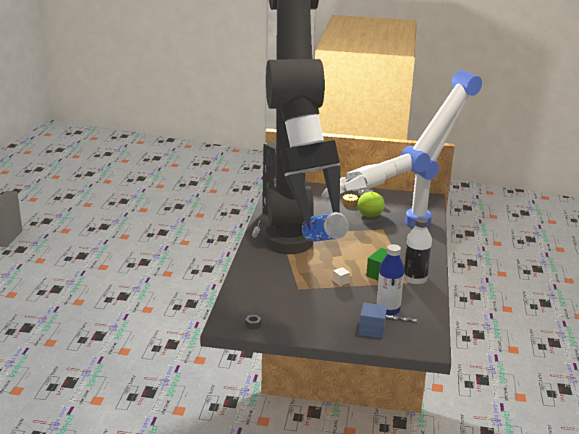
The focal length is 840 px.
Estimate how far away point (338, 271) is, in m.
2.040
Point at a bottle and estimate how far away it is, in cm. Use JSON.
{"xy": [391, 281], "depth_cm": 188.7}
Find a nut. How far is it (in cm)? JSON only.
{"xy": [252, 322], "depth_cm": 185.6}
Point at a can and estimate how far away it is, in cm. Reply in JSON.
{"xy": [326, 227], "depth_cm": 165.2}
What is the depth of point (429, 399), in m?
2.977
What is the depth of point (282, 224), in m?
2.161
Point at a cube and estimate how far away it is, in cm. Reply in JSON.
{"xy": [373, 320], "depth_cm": 182.7}
